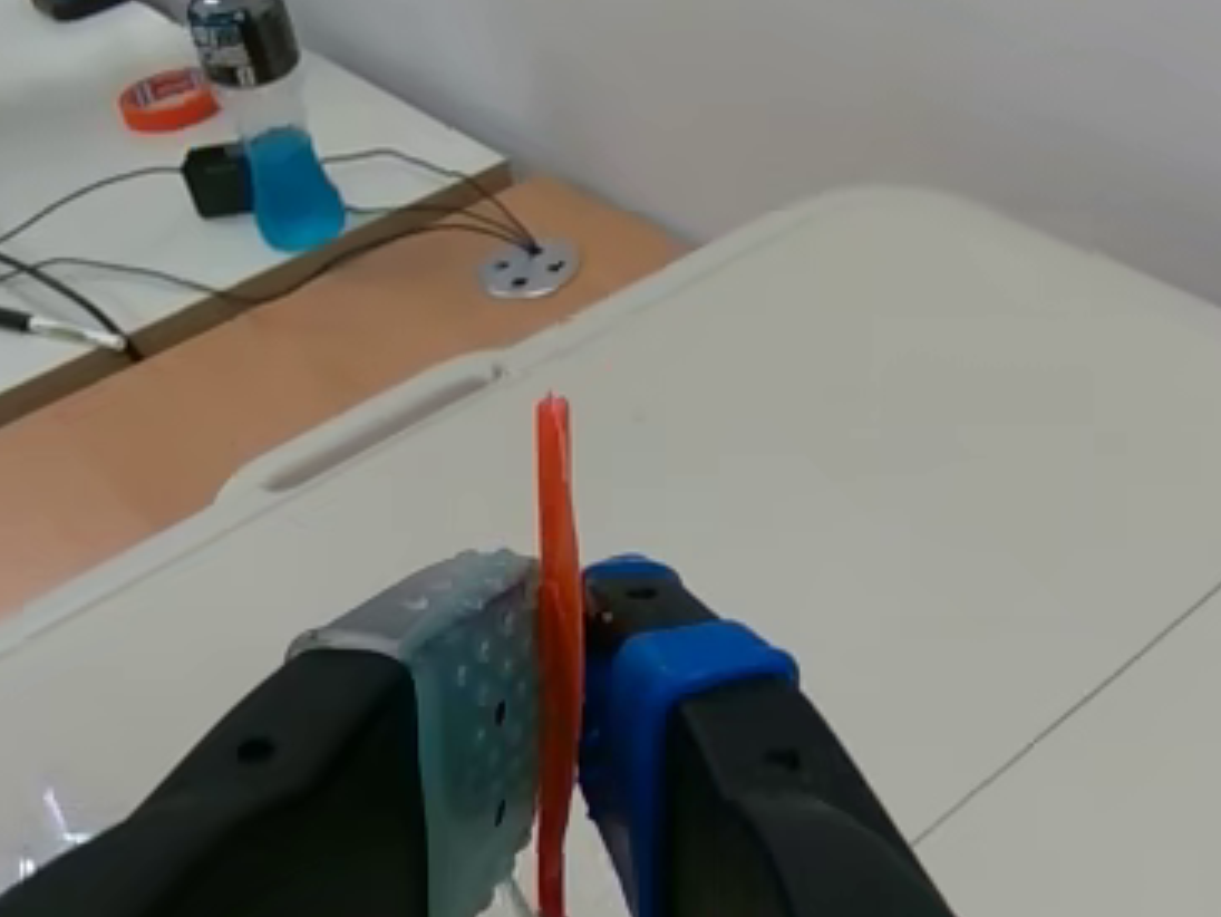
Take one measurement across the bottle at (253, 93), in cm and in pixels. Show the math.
Real size ≈ 5.8 cm
Opposite edges: (224, 104), (300, 78)
Apparent size = √((300 - 224)² + (104 - 78)²) = 80 px
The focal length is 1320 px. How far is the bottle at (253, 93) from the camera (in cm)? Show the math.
Distance from the camera = focal length · real size / apparent size = 1320 · 5.8 / 80 = 95.7 cm
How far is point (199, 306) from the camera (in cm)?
96.7
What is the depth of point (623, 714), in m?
0.109
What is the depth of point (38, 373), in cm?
92.0
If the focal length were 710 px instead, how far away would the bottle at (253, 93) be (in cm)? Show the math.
Distance from the camera = focal length · real size / apparent size = 710 · 5.8 / 80 = 51.5 cm
